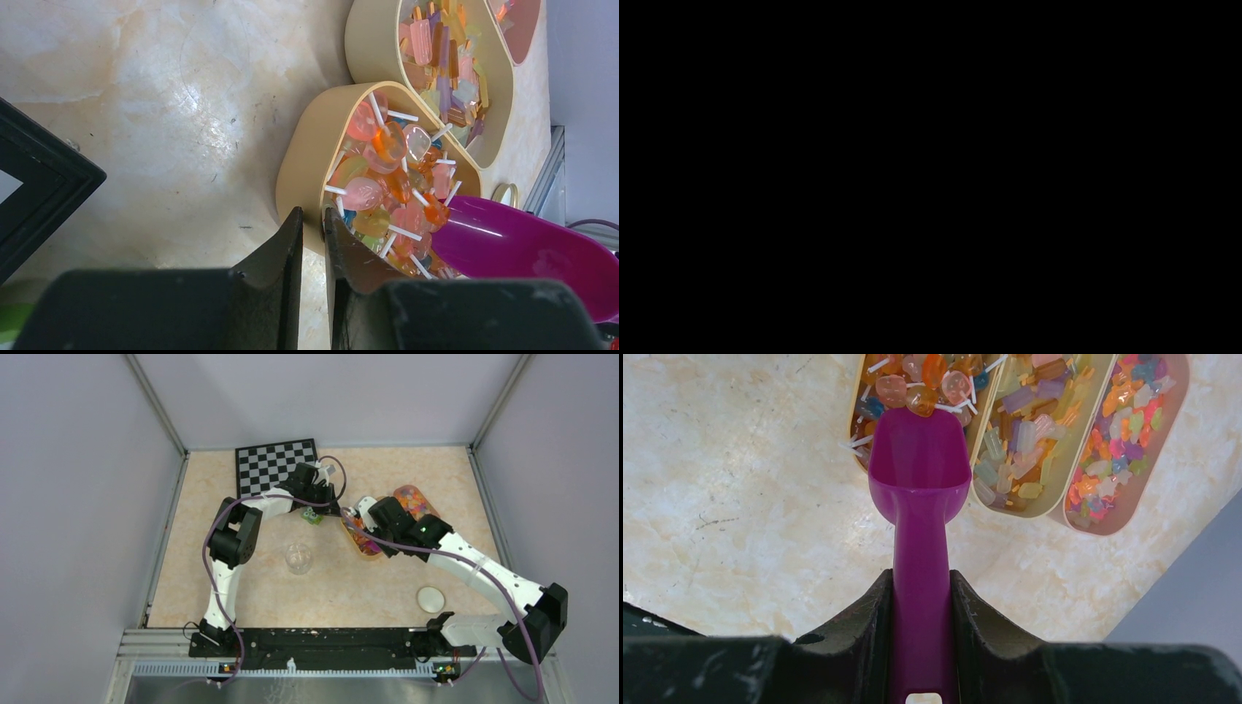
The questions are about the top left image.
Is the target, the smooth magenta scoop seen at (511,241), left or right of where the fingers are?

Right.

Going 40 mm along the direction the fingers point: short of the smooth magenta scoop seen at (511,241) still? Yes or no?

No.

